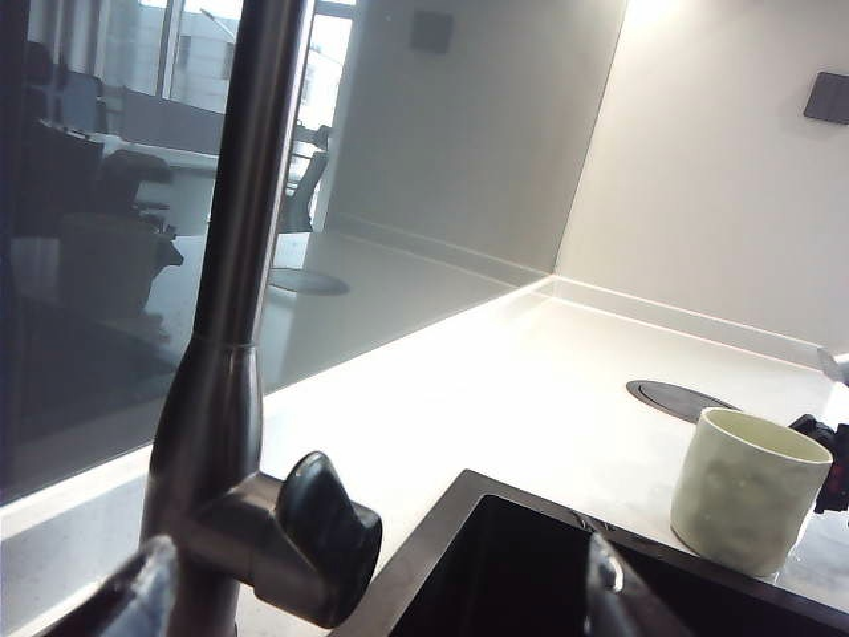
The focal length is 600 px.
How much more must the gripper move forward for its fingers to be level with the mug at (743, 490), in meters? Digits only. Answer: 0.245
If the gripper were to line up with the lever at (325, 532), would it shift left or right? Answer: left
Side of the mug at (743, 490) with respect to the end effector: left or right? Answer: right
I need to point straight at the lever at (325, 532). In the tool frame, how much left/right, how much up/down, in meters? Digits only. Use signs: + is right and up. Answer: [-0.024, -0.063]
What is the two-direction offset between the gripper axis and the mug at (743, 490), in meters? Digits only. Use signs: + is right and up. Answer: [0.218, -0.224]
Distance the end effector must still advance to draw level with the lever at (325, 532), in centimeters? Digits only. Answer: 6.1
